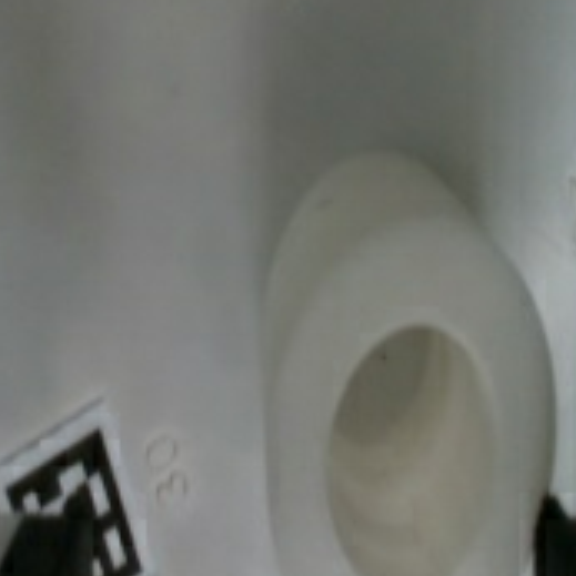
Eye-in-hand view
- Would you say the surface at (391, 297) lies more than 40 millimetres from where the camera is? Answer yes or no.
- yes
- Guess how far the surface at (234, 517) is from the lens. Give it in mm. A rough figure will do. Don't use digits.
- one hundred fourteen millimetres
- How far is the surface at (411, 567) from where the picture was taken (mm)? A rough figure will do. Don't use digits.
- eighty-seven millimetres
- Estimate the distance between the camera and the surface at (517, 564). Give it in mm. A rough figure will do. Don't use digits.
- eighty-five millimetres
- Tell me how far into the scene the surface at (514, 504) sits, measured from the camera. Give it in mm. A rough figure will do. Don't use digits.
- eighty-four millimetres
